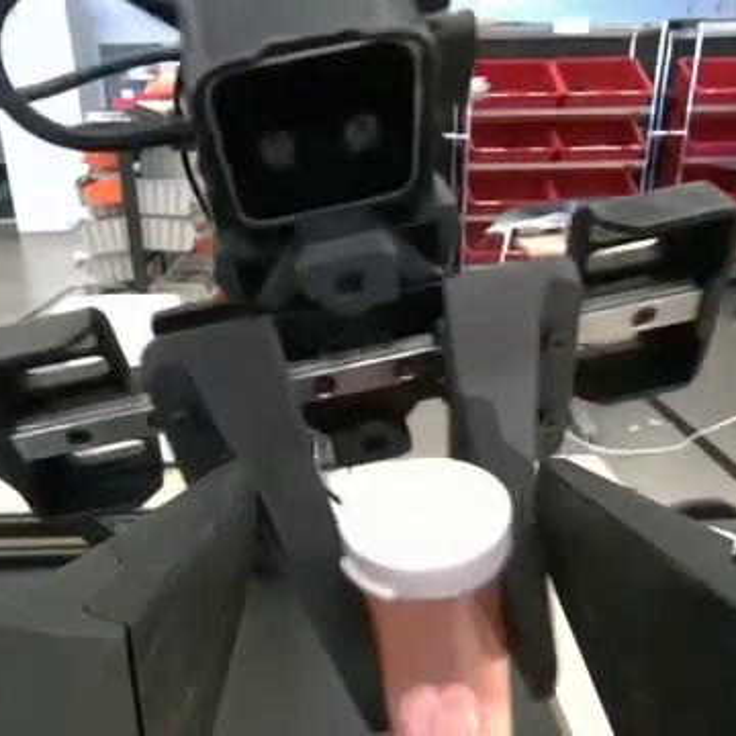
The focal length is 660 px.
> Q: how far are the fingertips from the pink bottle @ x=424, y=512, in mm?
7 mm
